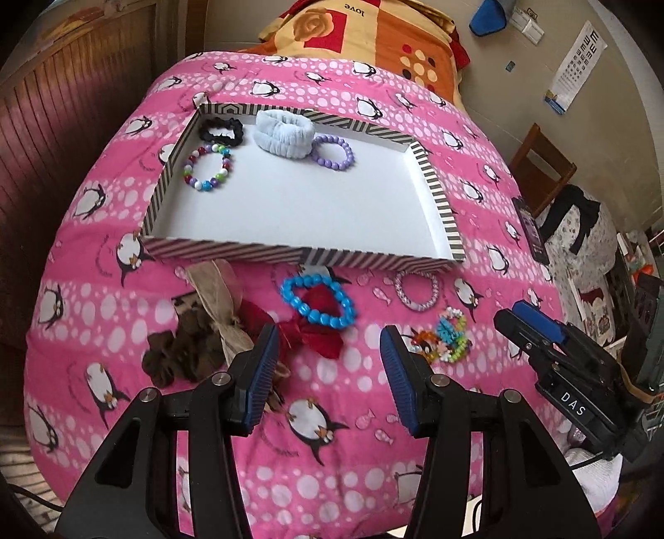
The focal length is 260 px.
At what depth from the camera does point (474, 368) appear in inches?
9.74

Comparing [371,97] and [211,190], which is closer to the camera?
[211,190]

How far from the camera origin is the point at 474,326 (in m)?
0.27

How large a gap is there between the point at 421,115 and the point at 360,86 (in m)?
0.14

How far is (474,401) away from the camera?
0.225 ft

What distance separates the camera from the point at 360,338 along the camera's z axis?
0.751ft

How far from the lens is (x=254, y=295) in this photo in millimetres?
218

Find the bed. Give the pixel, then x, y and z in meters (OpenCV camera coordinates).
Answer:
[477, 443], at (0.170, 0.198, 0.207)

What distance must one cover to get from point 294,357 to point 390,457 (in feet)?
0.43

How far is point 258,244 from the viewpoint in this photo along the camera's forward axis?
0.643ft

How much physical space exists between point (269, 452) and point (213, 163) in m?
0.31

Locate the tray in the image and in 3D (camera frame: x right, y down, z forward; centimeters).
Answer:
(444,207), at (14.8, -8.1, 29.5)

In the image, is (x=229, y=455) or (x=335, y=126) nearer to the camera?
(x=229, y=455)

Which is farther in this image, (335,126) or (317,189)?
(335,126)

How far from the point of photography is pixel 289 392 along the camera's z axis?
191mm

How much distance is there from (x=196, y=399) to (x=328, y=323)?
0.15 m

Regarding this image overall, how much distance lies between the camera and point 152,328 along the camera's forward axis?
0.582 ft

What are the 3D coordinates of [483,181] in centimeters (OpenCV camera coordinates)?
(31.5, -18.3, 42.9)

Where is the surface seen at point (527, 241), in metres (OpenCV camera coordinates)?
(0.412, -0.061, 0.410)
